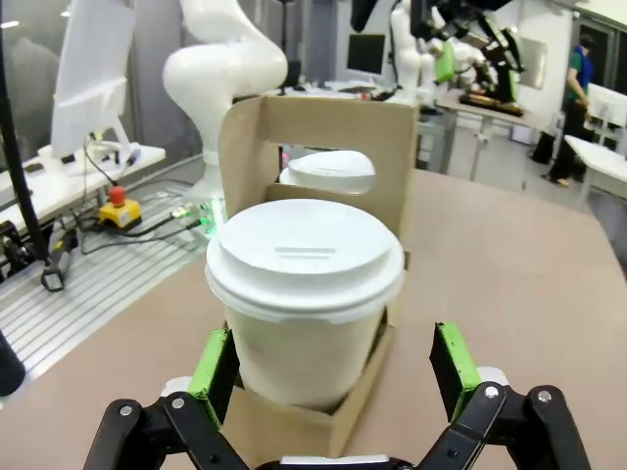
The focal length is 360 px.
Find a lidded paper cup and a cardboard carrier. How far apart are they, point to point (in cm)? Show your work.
Lidded paper cup: at (304, 294), depth ~ 13.0 cm
Cardboard carrier: at (386, 147), depth ~ 17.5 cm
Offset in the image plane ~ 7.9 cm
Depth offset = 17.5 - 13.0 = 4.5 cm
Distance = sqrt(offset in the image plane**2 + depth offset**2) = sqrt(7.9**2 + 4.5**2) = 9.1 cm
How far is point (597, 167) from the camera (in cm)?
103.7
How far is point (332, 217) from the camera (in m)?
0.168
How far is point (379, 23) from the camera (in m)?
5.304
